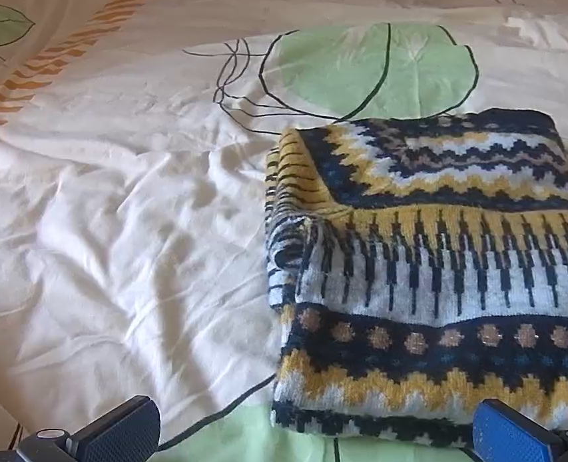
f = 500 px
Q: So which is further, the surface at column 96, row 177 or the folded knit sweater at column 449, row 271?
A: surface at column 96, row 177
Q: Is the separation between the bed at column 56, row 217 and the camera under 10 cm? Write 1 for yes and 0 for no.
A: 0
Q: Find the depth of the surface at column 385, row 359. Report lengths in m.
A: 0.202
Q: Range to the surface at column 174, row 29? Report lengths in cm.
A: 62.7
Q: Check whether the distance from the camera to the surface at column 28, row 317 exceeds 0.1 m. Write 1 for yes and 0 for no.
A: 1
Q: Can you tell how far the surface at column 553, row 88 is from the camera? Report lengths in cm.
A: 47.9
